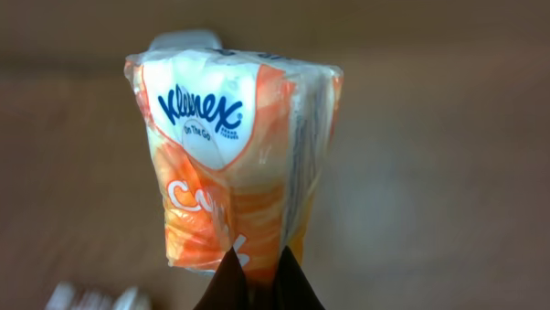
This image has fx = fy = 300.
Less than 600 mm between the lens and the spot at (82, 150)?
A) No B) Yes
B
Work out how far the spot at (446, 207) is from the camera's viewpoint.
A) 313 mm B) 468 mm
A
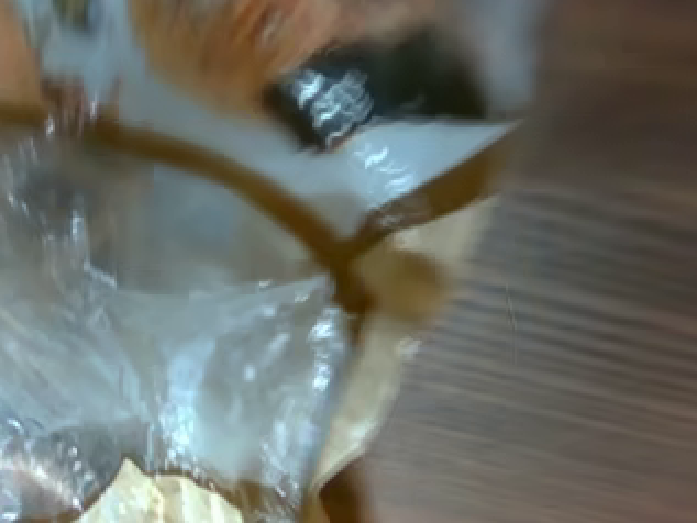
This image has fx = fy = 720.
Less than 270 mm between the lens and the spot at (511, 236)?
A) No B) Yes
B
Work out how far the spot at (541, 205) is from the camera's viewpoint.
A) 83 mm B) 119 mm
B
